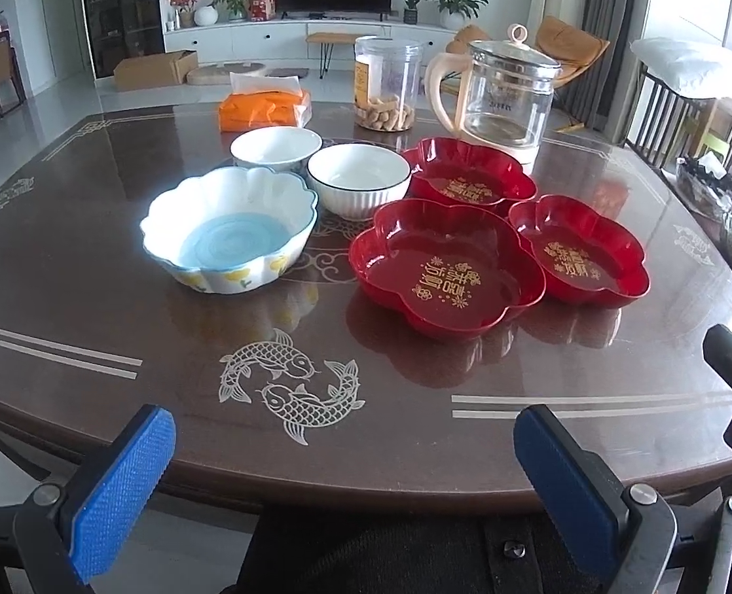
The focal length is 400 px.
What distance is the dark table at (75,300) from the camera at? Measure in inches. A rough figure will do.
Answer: 13
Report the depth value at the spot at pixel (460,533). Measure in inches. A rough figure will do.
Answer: 10
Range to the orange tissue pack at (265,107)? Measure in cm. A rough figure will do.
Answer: 59
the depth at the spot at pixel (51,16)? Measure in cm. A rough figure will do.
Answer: 242
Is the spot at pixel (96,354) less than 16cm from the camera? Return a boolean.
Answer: false
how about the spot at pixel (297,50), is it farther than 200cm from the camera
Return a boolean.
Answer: true
